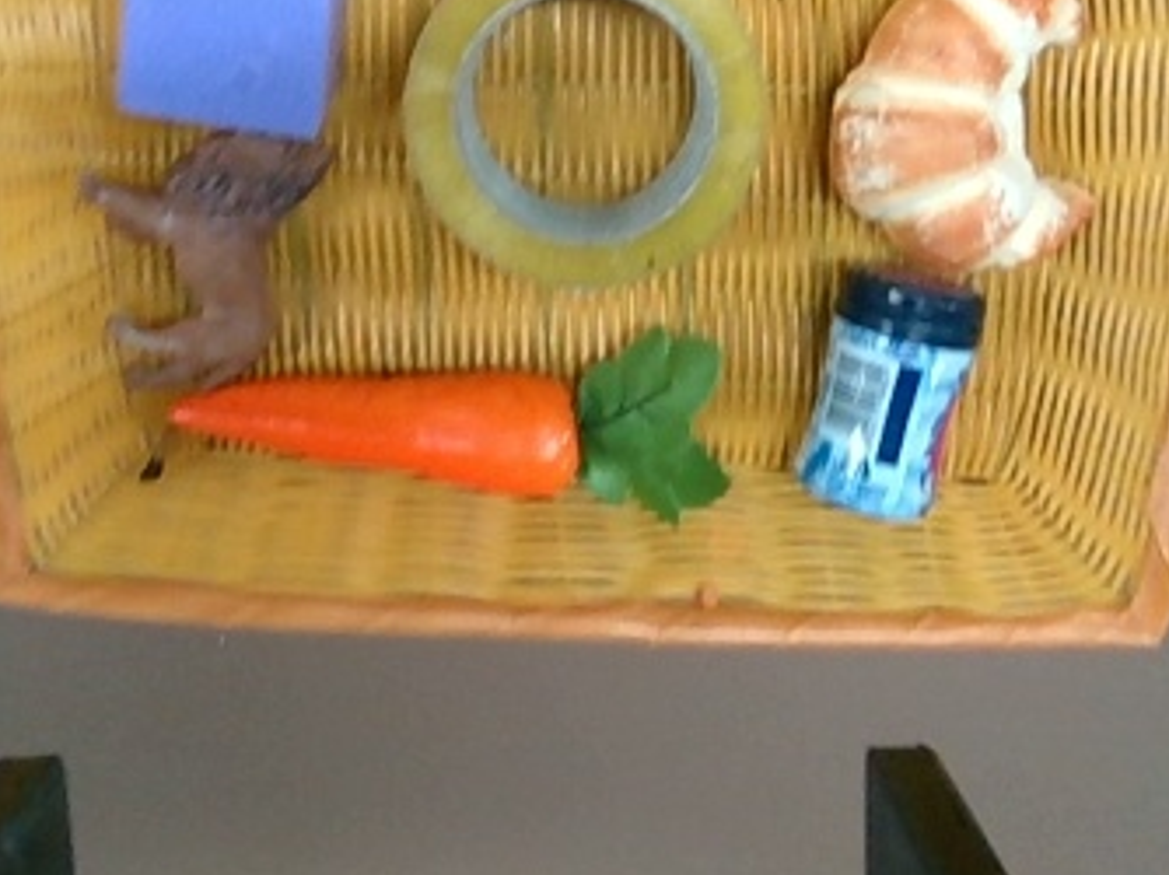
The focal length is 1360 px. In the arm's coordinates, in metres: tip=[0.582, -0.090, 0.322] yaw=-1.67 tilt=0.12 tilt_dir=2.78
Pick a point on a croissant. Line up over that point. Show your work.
Croissant: at (929, 131)
Spot straight below the gripper: (544, 269)
Error right in the image ≈ 0.119 m
Error up in the image ≈ 0.044 m
Image right, in the arm's axes = (cos(yaw), sin(yaw)) = (cos(-1.67), sin(-1.67)) = (-0.099, -0.995)
Image up, in the arm's axes = (-sin(yaw), cos(yaw)) = (0.995, -0.099)
Move = error right * image right + error up * image up = 0.119 * (-0.099, -0.995) + 0.044 * (0.995, -0.099) = (0.032, -0.123) m
New position = tip + move = (0.582, -0.090) + (0.032, -0.123) = (0.614, -0.213) m
Distance to move = sqrt(0.032^2 + (-0.123)^2) = 0.127 m
Lined up before the move (within 0.02 m)? 0.127 >= 0.02, so no
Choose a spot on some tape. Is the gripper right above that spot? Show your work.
Tape: at (558, 239)
Spot straight below the gripper: (544, 269)
Error right in the image ≈ 0.004 m
Error up in the image ≈ 0.009 m
Image right, in the arm's axes = (cos(yaw), sin(yaw)) = (cos(-1.67), sin(-1.67)) = (-0.099, -0.995)
Image up, in the arm's axes = (-sin(yaw), cos(yaw)) = (0.995, -0.099)
Move = error right * image right + error up * image up = 0.004 * (-0.099, -0.995) + 0.009 * (0.995, -0.099) = (0.009, -0.005) m
New position = tip + move = (0.582, -0.090) + (0.009, -0.005) = (0.591, -0.095) m
Distance to move = sqrt(0.009^2 + (-0.005)^2) = 0.010 m
Lined up (within 0.02 m)? 0.010 < 0.02, so yes
